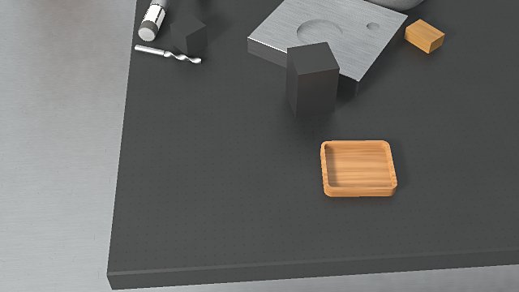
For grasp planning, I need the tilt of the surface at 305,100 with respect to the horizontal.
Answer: approx. 90°
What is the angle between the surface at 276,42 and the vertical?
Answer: approx. 90°
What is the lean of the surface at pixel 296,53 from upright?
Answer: approx. 90°
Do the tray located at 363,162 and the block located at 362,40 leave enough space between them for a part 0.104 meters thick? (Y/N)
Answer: N
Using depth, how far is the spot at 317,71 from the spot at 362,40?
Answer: approx. 0.120 meters
